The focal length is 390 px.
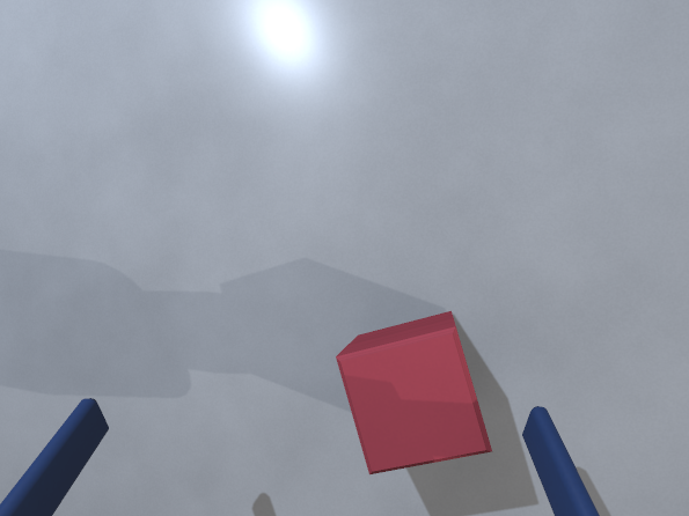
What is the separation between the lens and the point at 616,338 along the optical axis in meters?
0.121

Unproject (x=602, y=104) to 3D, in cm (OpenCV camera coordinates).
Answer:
(8.2, -4.9, 12.3)

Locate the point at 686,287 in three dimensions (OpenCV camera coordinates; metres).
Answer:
(0.107, 0.009, 0.117)

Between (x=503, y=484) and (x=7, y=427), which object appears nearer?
(x=503, y=484)

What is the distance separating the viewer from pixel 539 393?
127 millimetres

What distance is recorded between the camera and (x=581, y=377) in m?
0.124

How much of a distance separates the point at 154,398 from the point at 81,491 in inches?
2.20

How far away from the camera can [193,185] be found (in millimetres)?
156

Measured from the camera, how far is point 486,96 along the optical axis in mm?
131

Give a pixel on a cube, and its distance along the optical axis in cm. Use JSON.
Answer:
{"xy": [412, 395], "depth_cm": 10.3}

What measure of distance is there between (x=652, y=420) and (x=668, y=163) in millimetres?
81

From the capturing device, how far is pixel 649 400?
119 mm

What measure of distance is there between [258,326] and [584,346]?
0.114 metres

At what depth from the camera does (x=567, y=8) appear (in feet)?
0.411

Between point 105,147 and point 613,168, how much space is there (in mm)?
188

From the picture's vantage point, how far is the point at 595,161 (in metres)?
0.123
